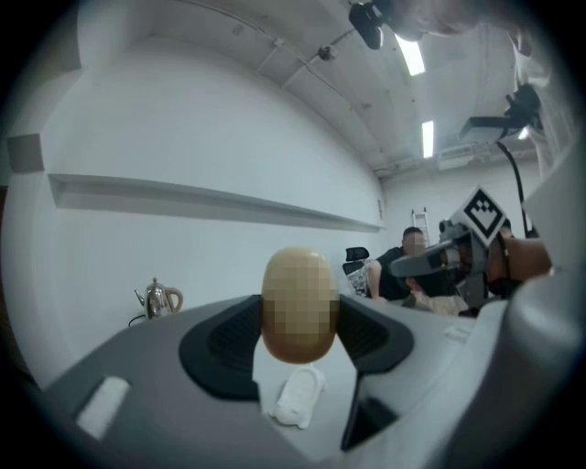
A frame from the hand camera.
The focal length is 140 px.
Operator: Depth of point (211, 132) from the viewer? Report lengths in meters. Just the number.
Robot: 0.703
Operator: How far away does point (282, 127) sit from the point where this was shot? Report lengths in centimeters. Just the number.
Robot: 114.9
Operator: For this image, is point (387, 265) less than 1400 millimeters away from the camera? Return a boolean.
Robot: true
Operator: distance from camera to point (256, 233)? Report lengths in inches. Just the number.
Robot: 40.9
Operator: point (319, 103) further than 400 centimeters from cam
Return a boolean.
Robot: false
